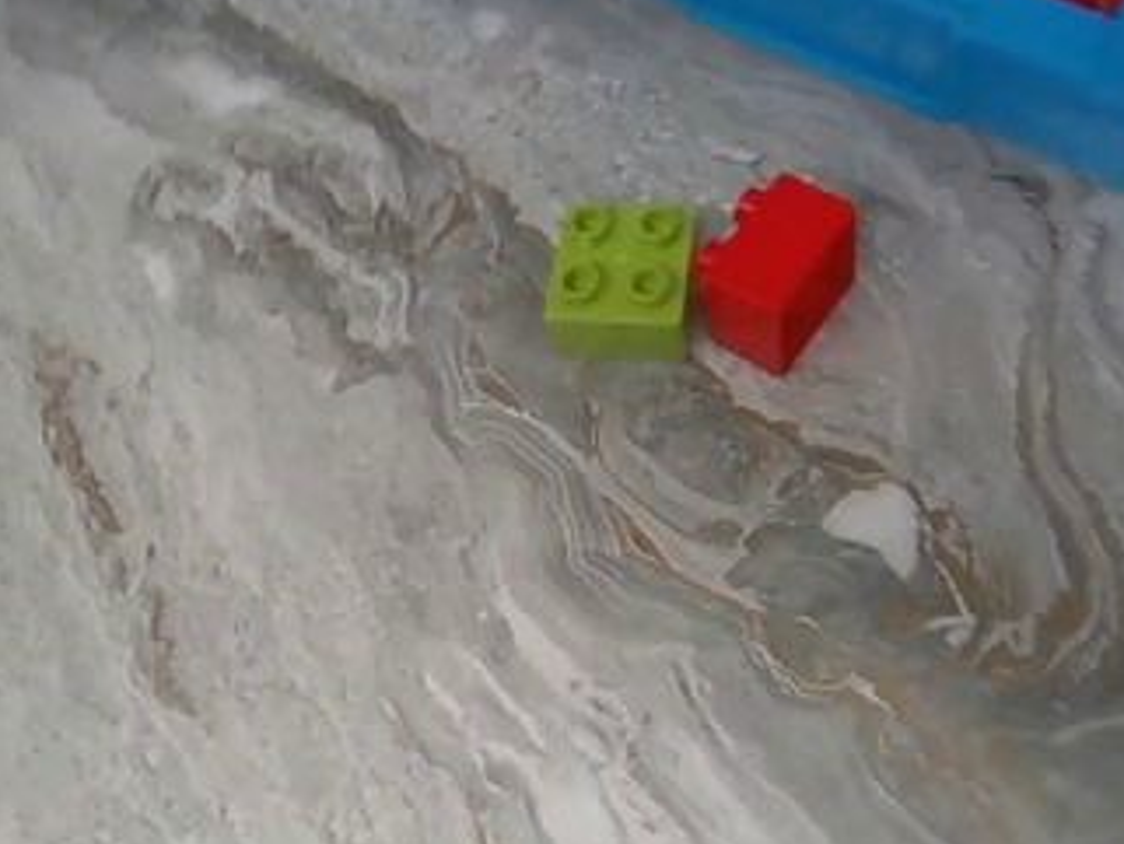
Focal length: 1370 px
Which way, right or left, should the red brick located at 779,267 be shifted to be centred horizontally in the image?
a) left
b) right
a) left

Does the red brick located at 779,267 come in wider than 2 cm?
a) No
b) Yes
b) Yes

